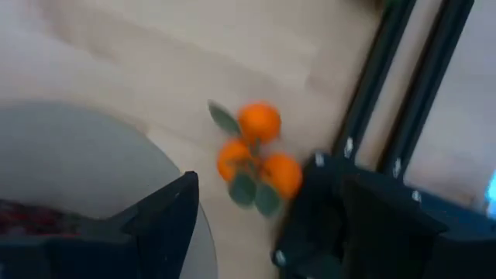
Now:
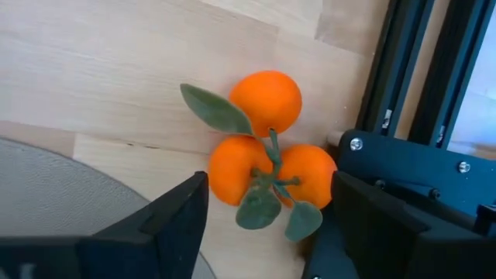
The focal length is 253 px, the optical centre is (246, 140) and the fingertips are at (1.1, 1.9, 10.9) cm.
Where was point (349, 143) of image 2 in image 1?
[314, 158]
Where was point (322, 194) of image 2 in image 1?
[284, 186]
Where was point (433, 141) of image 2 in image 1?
[389, 170]
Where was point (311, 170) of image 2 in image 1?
[279, 168]
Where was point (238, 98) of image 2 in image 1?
[242, 116]
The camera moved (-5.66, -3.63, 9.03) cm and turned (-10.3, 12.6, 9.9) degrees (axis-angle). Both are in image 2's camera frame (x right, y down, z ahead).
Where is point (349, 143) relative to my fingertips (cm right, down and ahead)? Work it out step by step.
In image 1: (314, 158)
Lens distortion: small
With the camera's turn undone = (314, 158) rotated by (10.3, -12.6, -9.9) degrees = (255, 106)
Shift in x = 255 - 349 = -94 px
Pixels from centre = 255 - 246 = 9 px
Depth = (focal length · move right - pixels from centre · move ahead) / shift = (253 · (-5.66) - 9 · 9.03) / (-94) = (-1431.98 - 81.27) / (-94) = -1513.25 / (-94) = 16.1 cm
Right of the camera = (x - centre x) · depth / focal length = (349 - 246) · 16.1 / 253 = 6.6 cm
Down from the camera = (y - centre y) · depth / focal length = (143 - 140) · 16.1 / 253 = 0.2 cm
Offset = (right, down, depth) - fingertips = (6.6, 0.2, 16.1) - (1.1, 1.9, 10.9) = (5.5, -1.7, 5.2) cm
Between the fingers? no
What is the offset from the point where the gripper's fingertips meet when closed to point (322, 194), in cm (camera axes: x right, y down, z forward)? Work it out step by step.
In image 1: (284, 186)
Lens distortion: small
With the camera's turn undone = (284, 186) rotated by (10.3, -12.6, -9.9) degrees = (231, 138)
Shift in x = 231 - 322 = -91 px
Pixels from centre = 231 - 246 = -15 px
Depth = (focal length · move right - pixels from centre · move ahead) / shift = (253 · (-5.66) - (-15) · 9.03) / (-91) = (-1431.98 - (-135.45)) / (-91) = -1296.53 / (-91) = 14.2 cm
Right of the camera = (x - centre x) · depth / focal length = (322 - 246) · 14.2 / 253 = 4.3 cm
Down from the camera = (y - centre y) · depth / focal length = (194 - 140) · 14.2 / 253 = 3.0 cm
Offset = (right, down, depth) - fingertips = (4.3, 3.0, 14.2) - (1.1, 1.9, 10.9) = (3.2, 1.1, 3.3) cm
Between the fingers? no
